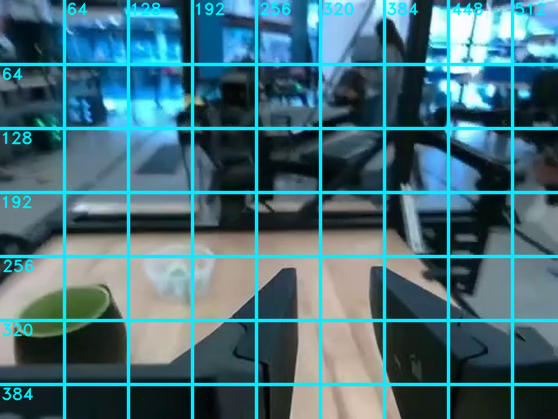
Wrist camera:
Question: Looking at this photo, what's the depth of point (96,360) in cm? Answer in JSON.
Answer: {"estimate_cm": 37.8}

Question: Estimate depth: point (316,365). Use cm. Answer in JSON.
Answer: {"estimate_cm": 45.5}

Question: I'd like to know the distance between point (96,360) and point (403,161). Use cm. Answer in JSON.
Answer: {"estimate_cm": 64.4}

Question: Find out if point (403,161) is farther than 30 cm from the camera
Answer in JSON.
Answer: {"estimate": true}

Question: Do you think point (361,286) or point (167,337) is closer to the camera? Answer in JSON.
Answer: {"estimate": "point (167,337)"}

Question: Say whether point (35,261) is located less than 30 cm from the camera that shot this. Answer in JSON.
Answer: {"estimate": false}

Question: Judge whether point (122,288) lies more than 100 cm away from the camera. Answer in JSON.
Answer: {"estimate": false}

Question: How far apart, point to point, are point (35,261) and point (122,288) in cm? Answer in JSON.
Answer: {"estimate_cm": 20.2}

